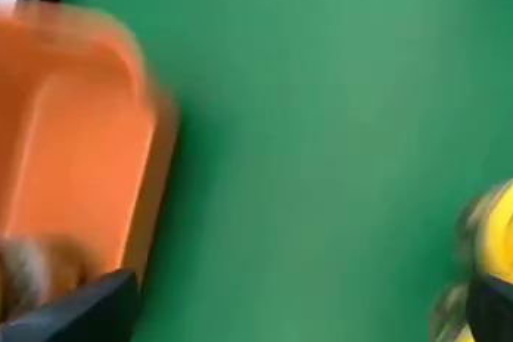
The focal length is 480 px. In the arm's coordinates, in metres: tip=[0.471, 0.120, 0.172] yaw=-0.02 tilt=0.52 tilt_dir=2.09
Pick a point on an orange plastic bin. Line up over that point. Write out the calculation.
Orange plastic bin: at (34, 164)
Spot straight below the gripper: (362, 271)
Gap right in the image: about -0.222 m
Gap up in the image: about 0.075 m
Image right, in the arm's axes = (cos(yaw), sin(yaw)) = (cos(-0.02), sin(-0.02)) = (1.000, -0.020)
Image up, in the arm's axes = (-sin(yaw), cos(yaw)) = (0.020, 1.000)
Move = gap right * image right + gap up * image up = -0.222 * (1.000, -0.020) + 0.075 * (0.020, 1.000) = (-0.221, 0.079) m
Goal = tip + move = (0.471, 0.120) + (-0.221, 0.079) = (0.250, 0.199) m
Distance to move = sqrt((-0.221)^2 + 0.079^2) = 0.235 m
Lined up before the move (within 0.02 m)? 0.235 >= 0.02, so no
